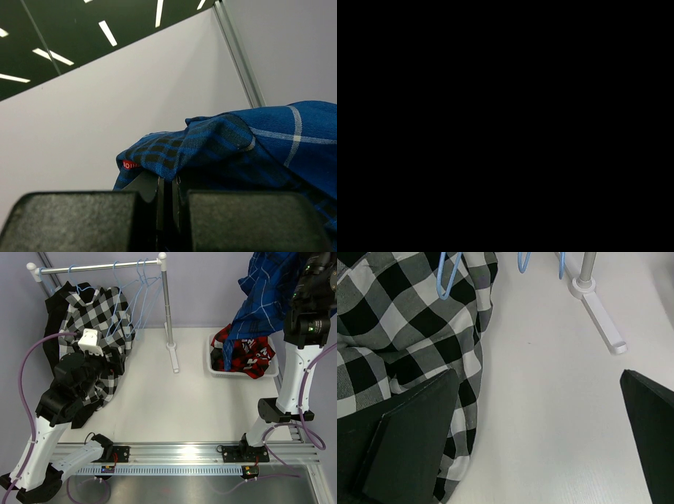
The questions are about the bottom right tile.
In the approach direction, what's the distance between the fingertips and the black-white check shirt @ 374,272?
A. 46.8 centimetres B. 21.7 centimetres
B
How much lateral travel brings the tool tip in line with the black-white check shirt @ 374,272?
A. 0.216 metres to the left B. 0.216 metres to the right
A
